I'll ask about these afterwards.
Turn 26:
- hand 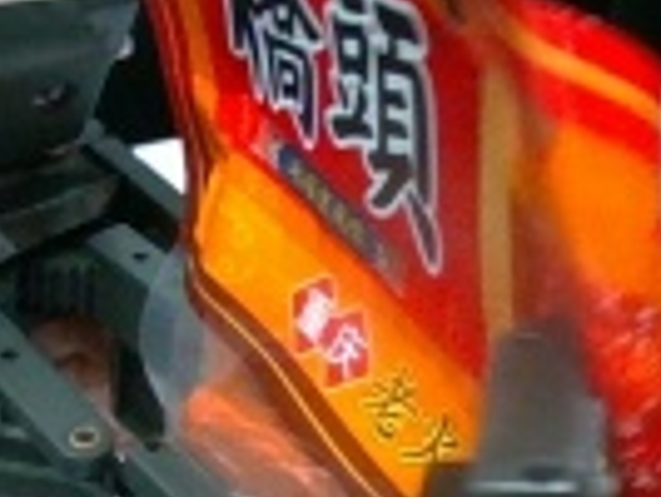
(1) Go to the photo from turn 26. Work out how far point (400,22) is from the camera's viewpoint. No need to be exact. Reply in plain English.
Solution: Point (400,22) appears at a camera distance of 5 inches.
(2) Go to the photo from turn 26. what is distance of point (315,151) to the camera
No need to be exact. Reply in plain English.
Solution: In camera coordinates, point (315,151) has a depth of 6 inches.
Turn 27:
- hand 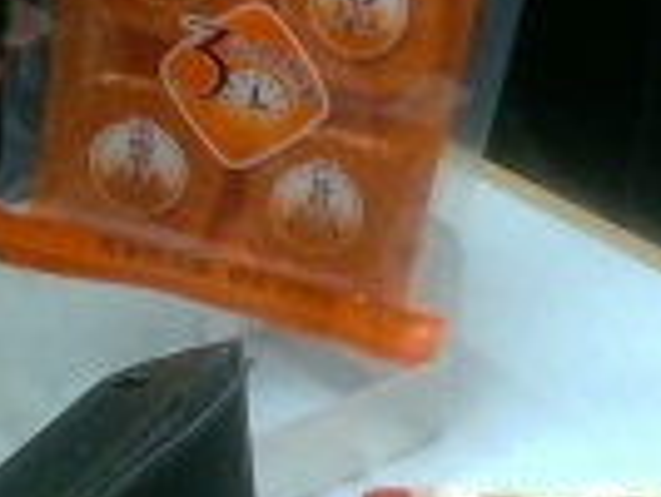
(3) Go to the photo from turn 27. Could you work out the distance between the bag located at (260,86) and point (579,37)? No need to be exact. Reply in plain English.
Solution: The estimated distance from point (579,37) to the bag located at (260,86) is 52 inches.
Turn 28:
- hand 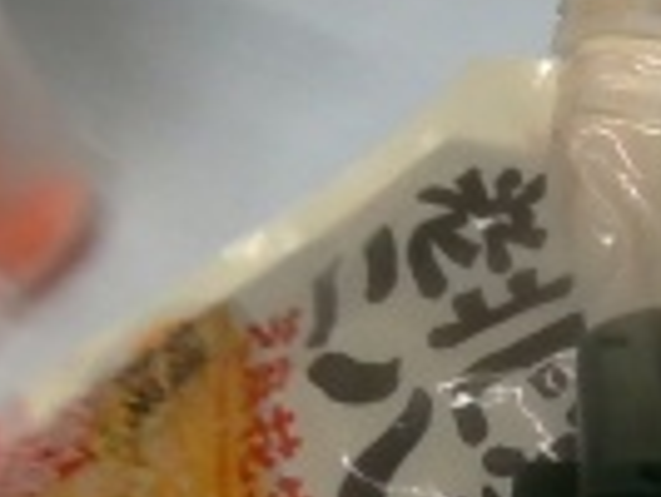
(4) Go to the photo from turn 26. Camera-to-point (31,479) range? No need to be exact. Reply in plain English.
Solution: Point (31,479) sits 8 inches from the camera.
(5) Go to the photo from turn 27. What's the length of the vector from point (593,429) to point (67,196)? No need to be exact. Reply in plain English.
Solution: Measured point to point, point (593,429) and point (67,196) are 10 inches apart.
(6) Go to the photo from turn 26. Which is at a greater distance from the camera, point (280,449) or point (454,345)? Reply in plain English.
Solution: From the camera's viewpoint, the farther of point (280,449) and point (454,345) is point (280,449).
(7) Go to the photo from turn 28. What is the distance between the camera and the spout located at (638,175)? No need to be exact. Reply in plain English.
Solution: The distance between the lens and the spout located at (638,175) is 4 inches.
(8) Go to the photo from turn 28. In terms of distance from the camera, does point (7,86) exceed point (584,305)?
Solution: Yes
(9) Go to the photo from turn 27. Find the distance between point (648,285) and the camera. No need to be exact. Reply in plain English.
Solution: Seen from the camera, point (648,285) lies at a depth of 24 inches.
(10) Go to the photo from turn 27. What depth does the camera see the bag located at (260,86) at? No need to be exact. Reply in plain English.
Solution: Along the camera's viewing axis, the bag located at (260,86) is 17 inches out.
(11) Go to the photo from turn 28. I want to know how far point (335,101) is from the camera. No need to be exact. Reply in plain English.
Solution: Point (335,101) has a depth from the camera of 9 inches.
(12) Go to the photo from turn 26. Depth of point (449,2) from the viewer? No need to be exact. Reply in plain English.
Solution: The distance between the lens and point (449,2) is 5 inches.
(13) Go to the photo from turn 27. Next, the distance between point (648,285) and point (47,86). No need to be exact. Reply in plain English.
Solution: Point (47,86) lies at a distance from point (648,285) of about 13 inches.
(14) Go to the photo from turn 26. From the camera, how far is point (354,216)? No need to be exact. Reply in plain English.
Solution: From where the picture was taken, point (354,216) is about 6 inches away.
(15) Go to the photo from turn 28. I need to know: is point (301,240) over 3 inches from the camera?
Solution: Yes
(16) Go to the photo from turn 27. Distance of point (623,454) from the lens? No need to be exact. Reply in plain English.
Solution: Point (623,454) has a depth from the camera of 18 inches.
